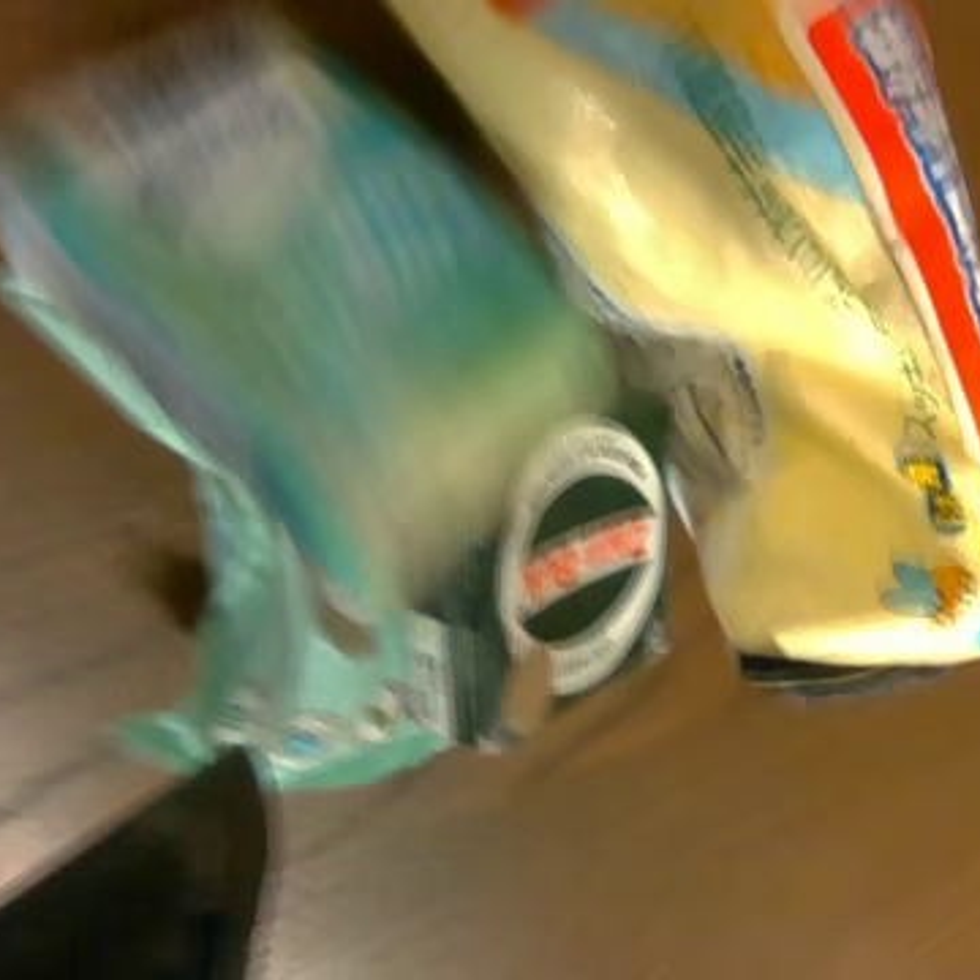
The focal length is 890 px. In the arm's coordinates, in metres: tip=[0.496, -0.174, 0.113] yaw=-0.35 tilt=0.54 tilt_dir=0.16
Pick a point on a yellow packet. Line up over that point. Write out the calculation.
Yellow packet: pixel (796, 325)
Where the gripper would land: (426, 604)
Offset right in the picture ≈ 0.062 m
Offset up in the picture ≈ 0.052 m
Picture right, in the arm's axes = (cos(yaw), sin(yaw)) = (cos(-0.35), sin(-0.35)) = (0.939, -0.343)
Picture up, in the arm's axes = (-sin(yaw), cos(yaw)) = (0.343, 0.939)
Move = offset right × picture right + offset up × picture up = 0.062 × (0.939, -0.343) + 0.052 × (0.343, 0.939) = (0.076, 0.028) m
New position = tip + move = (0.496, -0.174) + (0.076, 0.028) = (0.572, -0.146) m
Length of the move = √(0.076² + 0.028²) = 0.081 m
Lined up already (within 0.02 m)? 0.081 ≥ 0.02, so no
